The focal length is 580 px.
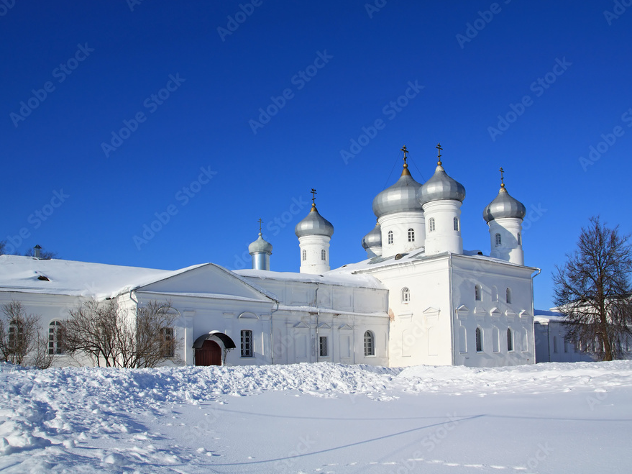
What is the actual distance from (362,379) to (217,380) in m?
4.61

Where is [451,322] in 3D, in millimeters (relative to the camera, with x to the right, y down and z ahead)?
(6282, 3977, 26690)

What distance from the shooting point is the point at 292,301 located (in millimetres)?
27681

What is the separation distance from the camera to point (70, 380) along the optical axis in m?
11.4

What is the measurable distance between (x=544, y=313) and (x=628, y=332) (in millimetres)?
14655

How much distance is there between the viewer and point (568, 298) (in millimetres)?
28514

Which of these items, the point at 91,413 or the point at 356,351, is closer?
the point at 91,413

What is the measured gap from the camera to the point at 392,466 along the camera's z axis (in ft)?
20.0

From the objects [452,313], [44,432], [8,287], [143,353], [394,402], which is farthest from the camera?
[452,313]

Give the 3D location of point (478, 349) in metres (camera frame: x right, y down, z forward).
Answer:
(7.96, 5.53, 28.10)

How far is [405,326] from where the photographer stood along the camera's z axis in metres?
29.1

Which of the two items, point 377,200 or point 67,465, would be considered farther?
point 377,200

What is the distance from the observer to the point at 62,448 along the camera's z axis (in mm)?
6197

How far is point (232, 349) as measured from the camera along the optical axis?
22377mm

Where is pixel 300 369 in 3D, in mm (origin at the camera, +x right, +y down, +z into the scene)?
(-427, 3763, 16453)

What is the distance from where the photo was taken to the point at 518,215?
33.2 m

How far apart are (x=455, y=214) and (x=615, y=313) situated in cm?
899

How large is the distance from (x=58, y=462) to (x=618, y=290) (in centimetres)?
2802

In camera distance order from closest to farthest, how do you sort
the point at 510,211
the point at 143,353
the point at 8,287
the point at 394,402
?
the point at 394,402
the point at 143,353
the point at 8,287
the point at 510,211

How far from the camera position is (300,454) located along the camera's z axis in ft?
22.2

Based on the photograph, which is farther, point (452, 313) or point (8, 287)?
point (452, 313)

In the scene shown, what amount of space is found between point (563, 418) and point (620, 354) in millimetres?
25116

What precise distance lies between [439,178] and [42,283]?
61.1 ft
